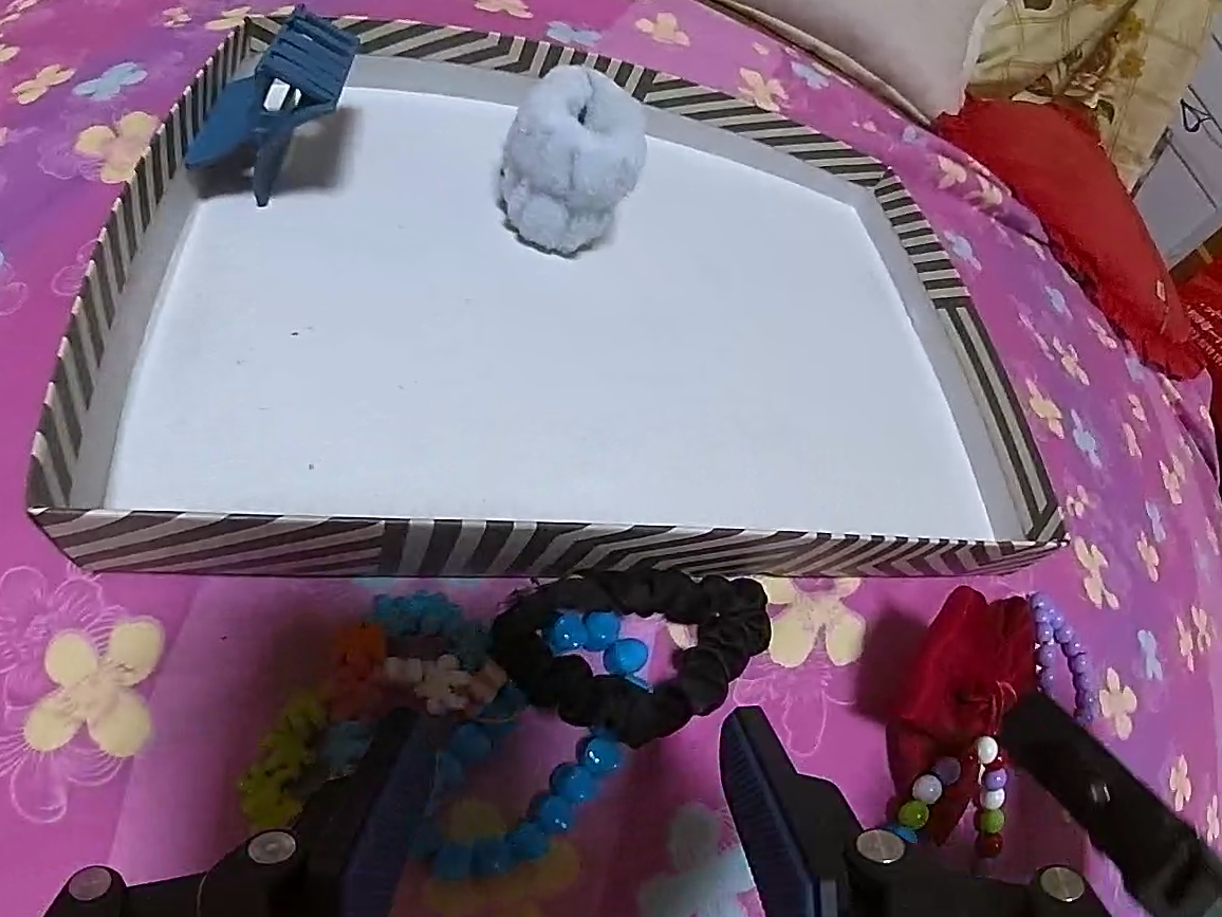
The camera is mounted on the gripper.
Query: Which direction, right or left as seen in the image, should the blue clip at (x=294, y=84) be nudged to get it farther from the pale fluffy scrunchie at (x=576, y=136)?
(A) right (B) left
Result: B
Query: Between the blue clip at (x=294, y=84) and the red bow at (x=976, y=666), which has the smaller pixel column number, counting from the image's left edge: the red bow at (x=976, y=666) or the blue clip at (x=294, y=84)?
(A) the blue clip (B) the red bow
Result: A
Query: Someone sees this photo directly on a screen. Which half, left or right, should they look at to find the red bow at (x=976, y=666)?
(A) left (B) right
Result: B
